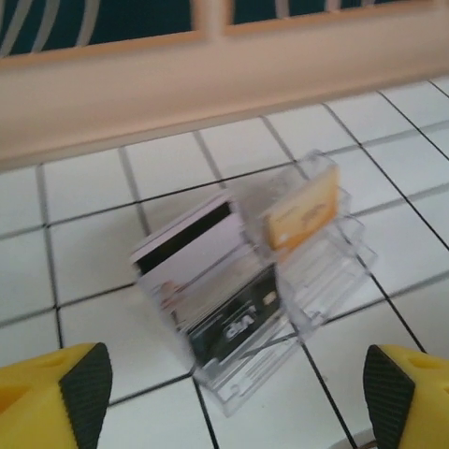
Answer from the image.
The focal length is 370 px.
(1) Is the dark card at <236, 323> inside 500 mm of the manipulator's finger tips? (Y/N)
Solution: Y.
